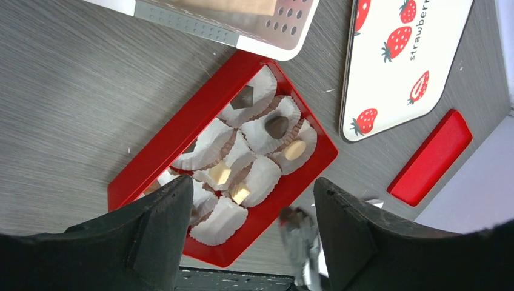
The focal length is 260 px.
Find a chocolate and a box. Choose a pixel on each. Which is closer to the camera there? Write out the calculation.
Chocolate: pixel (277, 124), depth ≈ 36.0 cm
Box: pixel (214, 95), depth ≈ 27.9 cm
Compare the depths: 27.9 < 36.0
Answer: box
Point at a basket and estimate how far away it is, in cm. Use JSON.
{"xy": [282, 30], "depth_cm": 26.0}
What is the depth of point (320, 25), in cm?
34.0
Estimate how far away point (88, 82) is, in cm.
25.2
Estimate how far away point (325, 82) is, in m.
0.39
